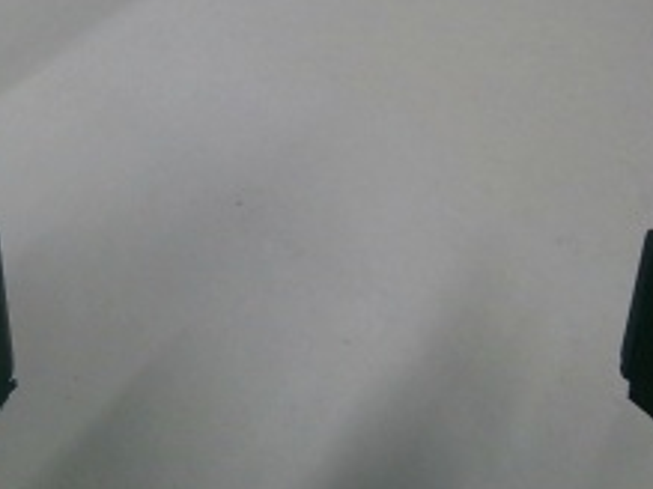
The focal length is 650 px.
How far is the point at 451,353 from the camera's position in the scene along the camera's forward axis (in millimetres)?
141

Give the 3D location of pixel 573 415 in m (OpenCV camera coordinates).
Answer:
(0.050, 0.035, 0.140)

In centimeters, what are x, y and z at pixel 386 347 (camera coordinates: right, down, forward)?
(1.2, 2.1, 13.8)

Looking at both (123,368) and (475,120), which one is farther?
(475,120)

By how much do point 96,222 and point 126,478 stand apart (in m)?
0.06

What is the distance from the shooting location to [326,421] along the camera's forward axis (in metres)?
0.13

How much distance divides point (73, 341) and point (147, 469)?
0.03 metres

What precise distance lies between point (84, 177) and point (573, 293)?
0.380 ft

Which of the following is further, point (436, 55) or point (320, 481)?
point (436, 55)

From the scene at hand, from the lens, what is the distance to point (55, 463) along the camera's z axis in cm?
11.2

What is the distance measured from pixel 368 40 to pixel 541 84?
5.2 centimetres

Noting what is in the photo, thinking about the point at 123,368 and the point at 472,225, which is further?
the point at 472,225

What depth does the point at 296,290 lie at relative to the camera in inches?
5.53

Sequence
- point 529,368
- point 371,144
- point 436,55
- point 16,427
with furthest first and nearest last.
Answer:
point 436,55 > point 371,144 > point 529,368 > point 16,427

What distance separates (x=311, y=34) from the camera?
0.19 meters

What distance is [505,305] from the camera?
0.15m

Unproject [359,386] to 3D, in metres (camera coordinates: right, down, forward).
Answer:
(0.006, 0.028, 0.132)

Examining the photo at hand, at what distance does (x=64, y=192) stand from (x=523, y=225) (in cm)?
10.9

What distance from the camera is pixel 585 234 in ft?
0.55

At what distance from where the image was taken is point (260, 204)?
5.93 inches

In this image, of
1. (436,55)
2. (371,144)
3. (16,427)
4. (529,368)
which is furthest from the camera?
(436,55)

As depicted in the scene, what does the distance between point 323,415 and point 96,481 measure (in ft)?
0.14

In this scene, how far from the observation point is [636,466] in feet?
0.45
